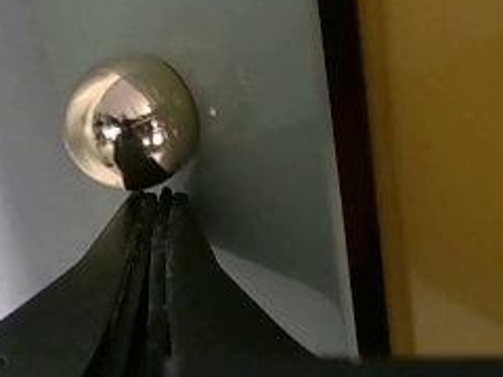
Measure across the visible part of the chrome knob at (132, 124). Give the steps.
Real size ≈ 2.4 cm
Endpoints: (66, 124), (198, 124)
Size in pixels = 198 − 66 = 132 px
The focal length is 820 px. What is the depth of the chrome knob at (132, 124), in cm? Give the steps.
Distance = focal length × real size / size in pixels = 820 × 2.4 / 132 = 14.9 cm
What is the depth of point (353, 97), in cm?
11.6
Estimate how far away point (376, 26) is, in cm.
10.8
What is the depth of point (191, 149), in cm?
14.9
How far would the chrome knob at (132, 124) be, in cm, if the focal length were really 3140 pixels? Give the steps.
Distance = focal length × real size / size in pixels = 3140 × 2.4 / 132 = 57.1 cm
